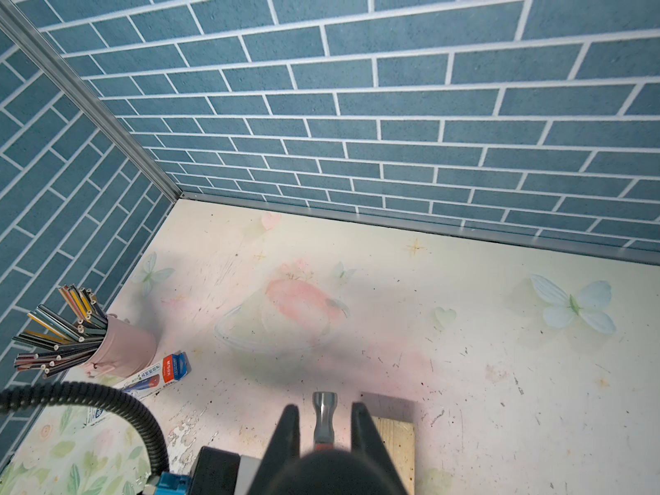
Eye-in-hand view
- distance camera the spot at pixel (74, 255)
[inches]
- 23.9 in.
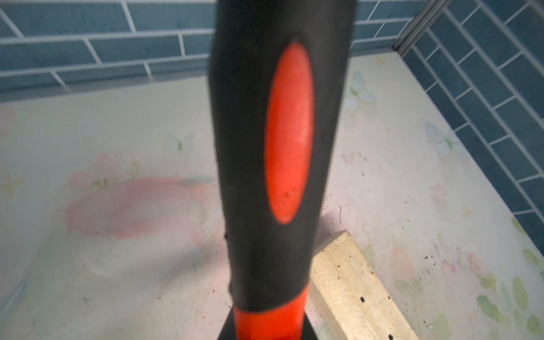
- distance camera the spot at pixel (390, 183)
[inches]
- 13.6 in.
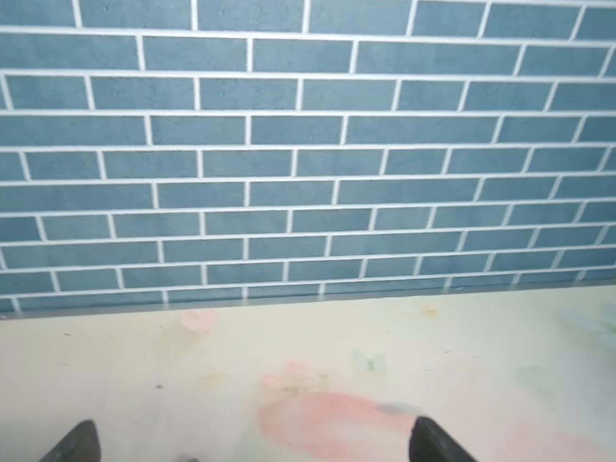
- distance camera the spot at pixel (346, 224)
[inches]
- 21.0 in.
